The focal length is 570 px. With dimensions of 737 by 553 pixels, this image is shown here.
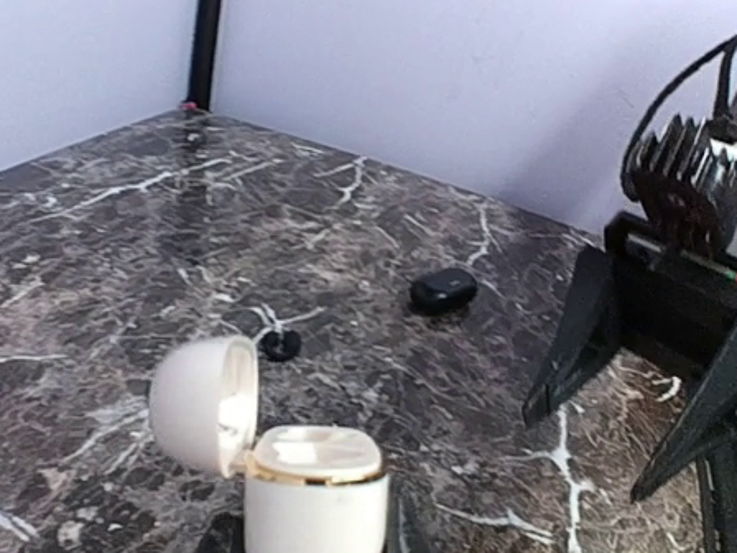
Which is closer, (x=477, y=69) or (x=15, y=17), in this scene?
(x=15, y=17)

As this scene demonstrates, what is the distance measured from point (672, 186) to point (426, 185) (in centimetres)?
55.1

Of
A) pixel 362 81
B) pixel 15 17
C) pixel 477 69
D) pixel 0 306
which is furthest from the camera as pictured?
pixel 362 81

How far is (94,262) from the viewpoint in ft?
1.361

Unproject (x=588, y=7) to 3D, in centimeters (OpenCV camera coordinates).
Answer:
(29.1, -33.5, 63.2)

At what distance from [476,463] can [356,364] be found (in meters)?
0.108

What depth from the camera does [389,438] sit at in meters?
0.333

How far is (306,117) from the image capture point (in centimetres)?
83.8

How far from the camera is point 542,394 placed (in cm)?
22.4

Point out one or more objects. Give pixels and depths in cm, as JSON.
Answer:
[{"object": "black closed case", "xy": [444, 287], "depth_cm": 45.6}, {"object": "black bud", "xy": [280, 344], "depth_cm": 37.8}, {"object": "white charging case", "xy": [315, 512], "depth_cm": 7.3}]

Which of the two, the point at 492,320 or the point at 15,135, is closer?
the point at 492,320

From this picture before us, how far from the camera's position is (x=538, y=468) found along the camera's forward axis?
1.093ft

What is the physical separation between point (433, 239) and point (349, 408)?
26.7cm

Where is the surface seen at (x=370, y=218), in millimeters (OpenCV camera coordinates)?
(3, -61, 588)

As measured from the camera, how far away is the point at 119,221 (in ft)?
1.564

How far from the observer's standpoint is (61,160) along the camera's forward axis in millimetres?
559

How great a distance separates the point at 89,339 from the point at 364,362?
18.8cm

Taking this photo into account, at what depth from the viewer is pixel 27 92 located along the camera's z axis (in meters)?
0.542
